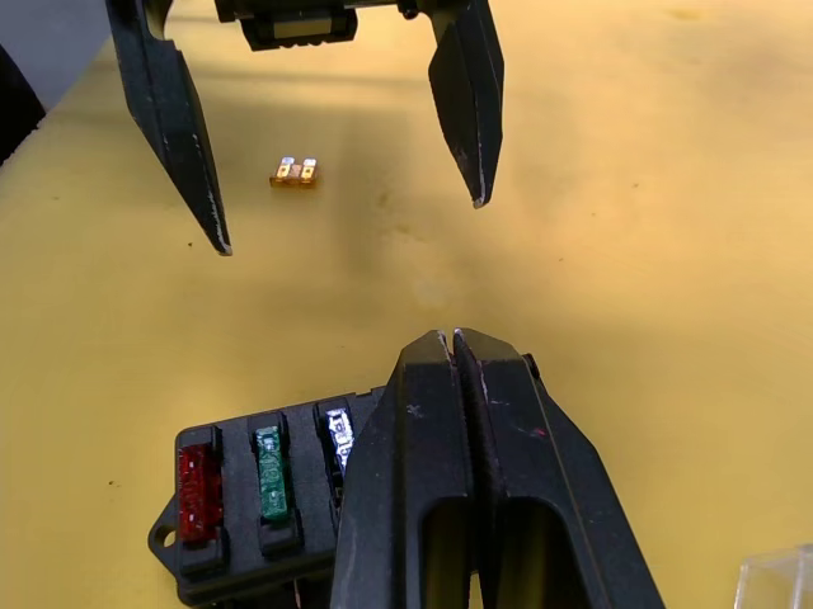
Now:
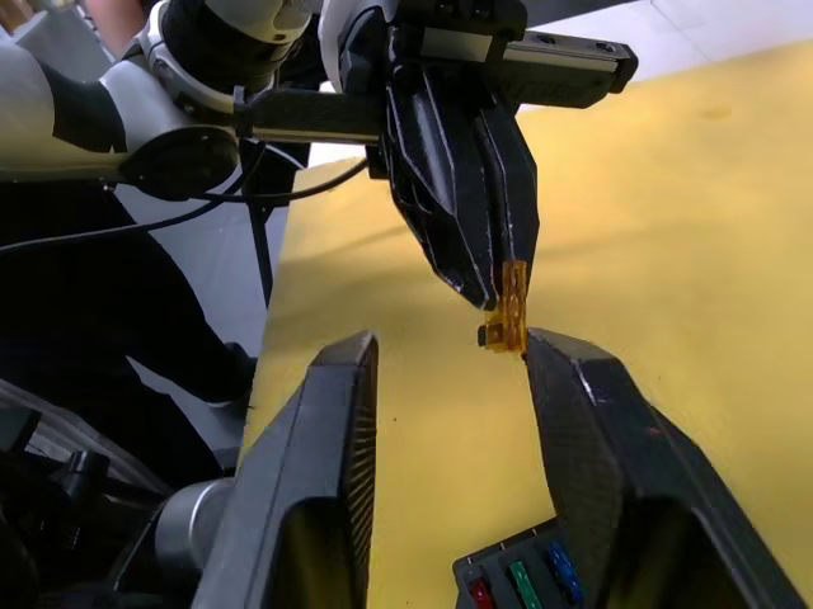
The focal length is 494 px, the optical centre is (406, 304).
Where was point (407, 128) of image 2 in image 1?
moved
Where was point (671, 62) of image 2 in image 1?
out of view
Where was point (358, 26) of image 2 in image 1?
out of view
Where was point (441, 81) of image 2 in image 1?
moved
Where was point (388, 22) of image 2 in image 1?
out of view
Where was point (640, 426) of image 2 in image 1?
on the gripper
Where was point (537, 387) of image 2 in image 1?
on the gripper
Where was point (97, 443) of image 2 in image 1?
out of view
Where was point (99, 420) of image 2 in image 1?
out of view
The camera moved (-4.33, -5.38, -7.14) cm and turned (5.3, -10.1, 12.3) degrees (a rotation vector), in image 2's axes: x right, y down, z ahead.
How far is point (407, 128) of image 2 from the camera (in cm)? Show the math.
In image 1: it moved, so can't triangulate
Estimated depth ≈ 12.8 cm
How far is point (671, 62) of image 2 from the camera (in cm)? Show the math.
In image 1: out of view, so can't triangulate
Estimated depth ≈ 43.8 cm
